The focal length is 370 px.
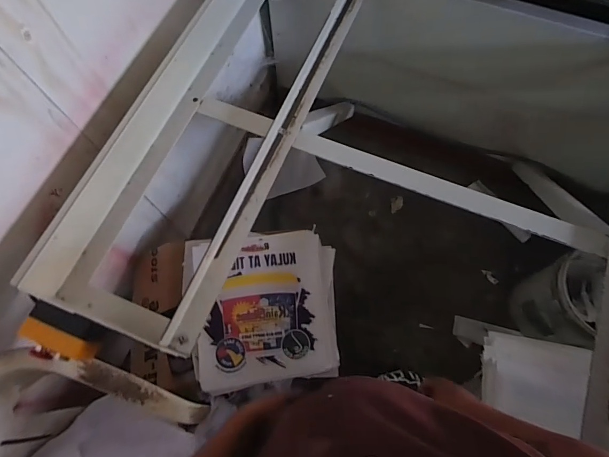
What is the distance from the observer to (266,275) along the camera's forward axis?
3.336 feet

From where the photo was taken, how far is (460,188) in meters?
0.82

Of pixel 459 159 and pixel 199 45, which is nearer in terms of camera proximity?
pixel 199 45

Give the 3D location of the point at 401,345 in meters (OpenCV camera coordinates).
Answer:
(0.364, 0.438, 1.396)

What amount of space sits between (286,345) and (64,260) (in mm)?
537

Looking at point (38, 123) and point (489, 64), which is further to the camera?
point (489, 64)

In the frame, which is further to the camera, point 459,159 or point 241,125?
point 459,159

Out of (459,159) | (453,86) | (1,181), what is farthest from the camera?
(459,159)

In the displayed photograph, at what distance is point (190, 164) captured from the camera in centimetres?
123.6

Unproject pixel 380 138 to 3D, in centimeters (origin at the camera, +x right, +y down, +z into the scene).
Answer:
(37.1, -44.1, 181.1)

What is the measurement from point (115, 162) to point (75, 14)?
0.884 ft

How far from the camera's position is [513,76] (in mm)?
1279

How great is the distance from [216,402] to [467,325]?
93.4 cm

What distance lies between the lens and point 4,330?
2.502ft

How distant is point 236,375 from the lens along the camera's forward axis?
927 millimetres

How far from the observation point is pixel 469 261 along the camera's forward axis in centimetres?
149.5

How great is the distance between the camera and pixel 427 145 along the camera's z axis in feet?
5.66

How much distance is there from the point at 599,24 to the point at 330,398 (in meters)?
1.13

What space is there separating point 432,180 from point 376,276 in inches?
28.07

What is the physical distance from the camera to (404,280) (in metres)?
1.47

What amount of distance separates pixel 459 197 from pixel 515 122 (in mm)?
783

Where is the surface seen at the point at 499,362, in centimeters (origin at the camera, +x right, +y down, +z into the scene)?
(51.9, 35.6, 99.0)

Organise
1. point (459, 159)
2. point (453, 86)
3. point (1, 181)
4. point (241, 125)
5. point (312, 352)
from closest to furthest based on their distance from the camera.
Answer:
point (1, 181), point (241, 125), point (312, 352), point (453, 86), point (459, 159)
